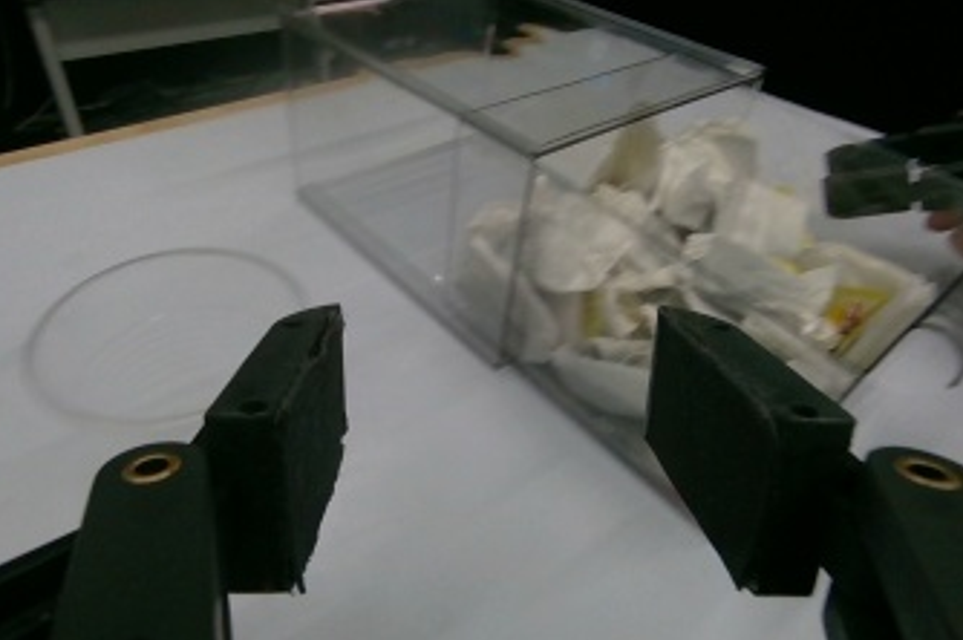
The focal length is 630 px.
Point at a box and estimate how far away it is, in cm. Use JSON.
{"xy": [555, 162], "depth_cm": 23.7}
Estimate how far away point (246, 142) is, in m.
0.45
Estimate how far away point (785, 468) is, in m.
0.07
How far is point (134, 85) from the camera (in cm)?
194.0
